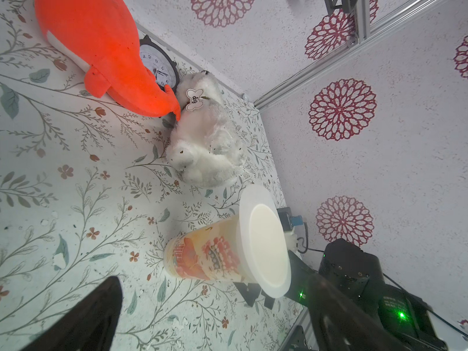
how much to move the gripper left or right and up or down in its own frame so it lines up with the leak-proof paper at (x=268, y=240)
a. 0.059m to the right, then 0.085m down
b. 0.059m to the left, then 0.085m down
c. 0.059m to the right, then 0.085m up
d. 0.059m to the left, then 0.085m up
a
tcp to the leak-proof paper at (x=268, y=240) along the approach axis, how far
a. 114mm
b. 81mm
a
